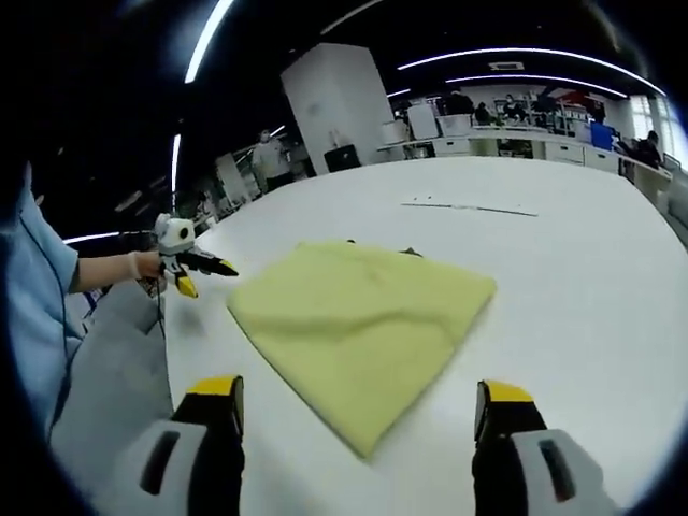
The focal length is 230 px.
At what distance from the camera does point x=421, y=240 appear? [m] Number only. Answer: 0.333
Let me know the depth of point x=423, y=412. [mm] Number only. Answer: 135
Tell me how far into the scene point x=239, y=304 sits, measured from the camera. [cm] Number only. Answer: 32.7
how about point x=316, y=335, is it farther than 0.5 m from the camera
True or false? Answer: false
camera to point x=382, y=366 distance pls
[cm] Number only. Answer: 17.5
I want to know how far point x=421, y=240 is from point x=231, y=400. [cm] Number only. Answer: 31.9
